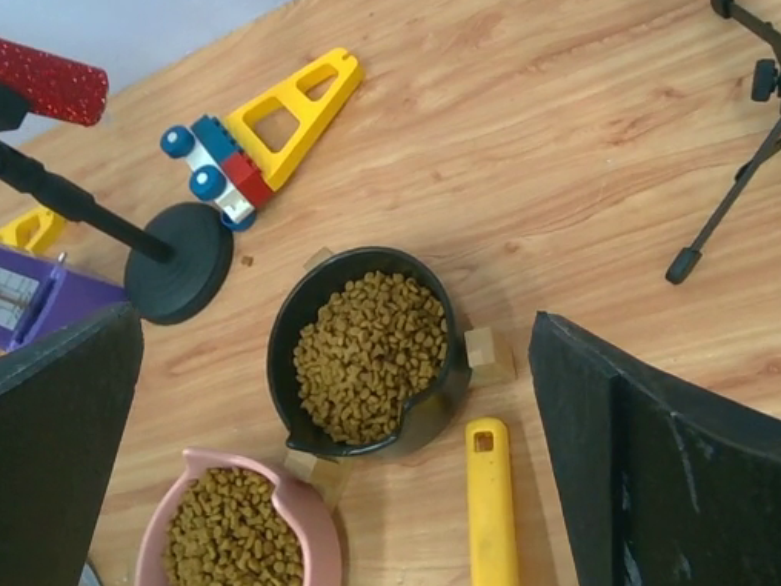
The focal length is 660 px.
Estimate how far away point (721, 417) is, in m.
0.083
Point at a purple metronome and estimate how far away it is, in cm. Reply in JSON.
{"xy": [5, 294], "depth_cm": 51.5}
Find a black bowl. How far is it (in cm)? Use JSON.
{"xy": [431, 406], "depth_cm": 35.4}
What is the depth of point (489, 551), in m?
0.327
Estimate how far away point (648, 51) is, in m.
0.442
